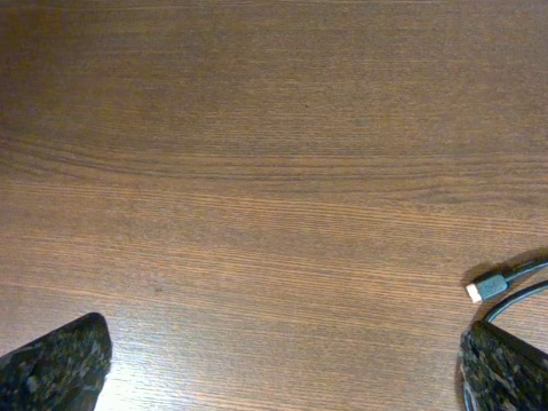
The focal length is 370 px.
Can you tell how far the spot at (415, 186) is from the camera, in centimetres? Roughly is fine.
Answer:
28
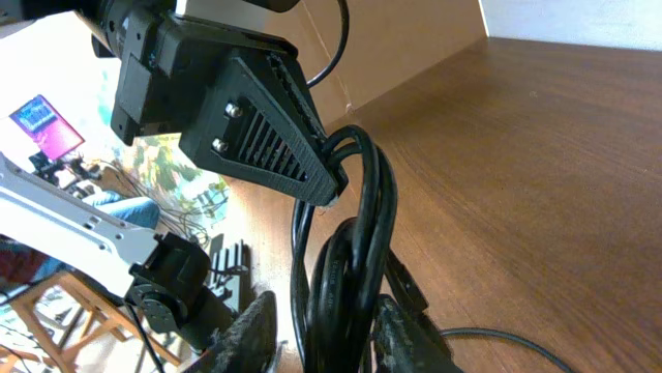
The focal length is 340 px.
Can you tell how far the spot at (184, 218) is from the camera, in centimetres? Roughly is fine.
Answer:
256
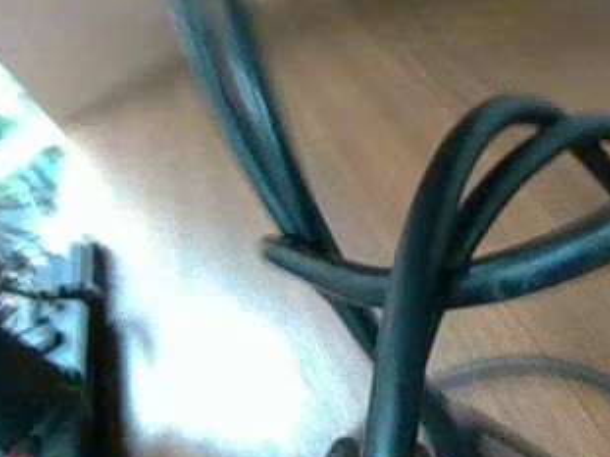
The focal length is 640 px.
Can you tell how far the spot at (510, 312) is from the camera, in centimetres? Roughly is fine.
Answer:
33
